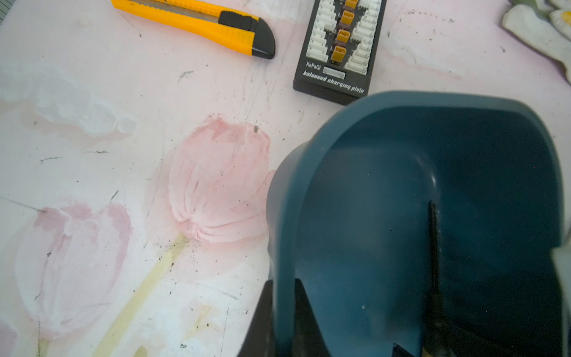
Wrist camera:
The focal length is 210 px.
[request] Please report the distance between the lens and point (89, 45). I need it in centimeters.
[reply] Approximately 19.5 centimeters.
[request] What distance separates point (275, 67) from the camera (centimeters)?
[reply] Approximately 20.2 centimeters.
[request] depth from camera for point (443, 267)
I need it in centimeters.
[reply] Approximately 17.3 centimeters.
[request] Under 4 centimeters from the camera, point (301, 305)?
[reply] No.
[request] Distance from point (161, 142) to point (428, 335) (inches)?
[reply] Approximately 10.6 inches.
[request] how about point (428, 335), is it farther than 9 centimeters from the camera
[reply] Yes.
